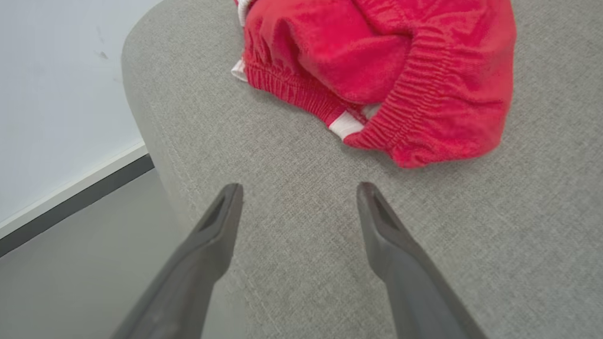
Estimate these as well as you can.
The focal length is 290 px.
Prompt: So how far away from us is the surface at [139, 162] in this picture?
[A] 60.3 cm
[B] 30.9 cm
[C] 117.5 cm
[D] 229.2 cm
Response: [A] 60.3 cm

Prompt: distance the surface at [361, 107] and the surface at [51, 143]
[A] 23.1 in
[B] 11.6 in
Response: [A] 23.1 in

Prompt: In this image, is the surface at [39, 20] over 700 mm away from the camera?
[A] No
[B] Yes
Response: [A] No

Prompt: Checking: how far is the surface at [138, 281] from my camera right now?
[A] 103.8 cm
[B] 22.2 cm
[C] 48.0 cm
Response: [C] 48.0 cm

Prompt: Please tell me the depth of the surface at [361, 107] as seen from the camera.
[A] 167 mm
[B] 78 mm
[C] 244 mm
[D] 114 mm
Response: [A] 167 mm

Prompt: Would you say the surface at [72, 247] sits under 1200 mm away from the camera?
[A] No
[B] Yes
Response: [B] Yes

